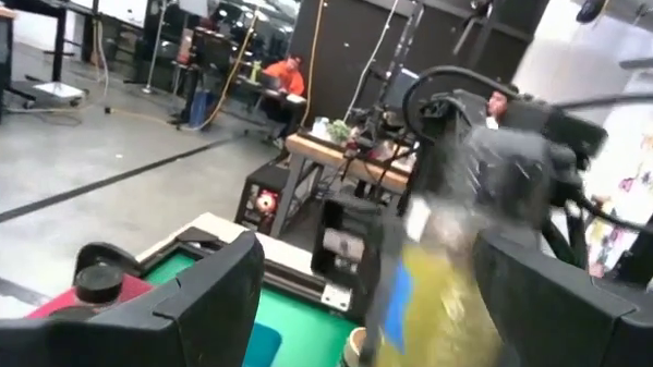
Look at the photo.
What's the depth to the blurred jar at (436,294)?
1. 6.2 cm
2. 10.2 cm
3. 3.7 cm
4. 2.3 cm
2
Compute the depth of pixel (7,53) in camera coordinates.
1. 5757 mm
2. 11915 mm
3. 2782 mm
3
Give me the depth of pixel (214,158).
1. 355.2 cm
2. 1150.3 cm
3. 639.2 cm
1
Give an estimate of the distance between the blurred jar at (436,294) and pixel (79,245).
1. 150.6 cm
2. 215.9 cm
2
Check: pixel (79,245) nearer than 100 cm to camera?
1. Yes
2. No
2
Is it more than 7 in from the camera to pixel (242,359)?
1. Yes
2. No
2
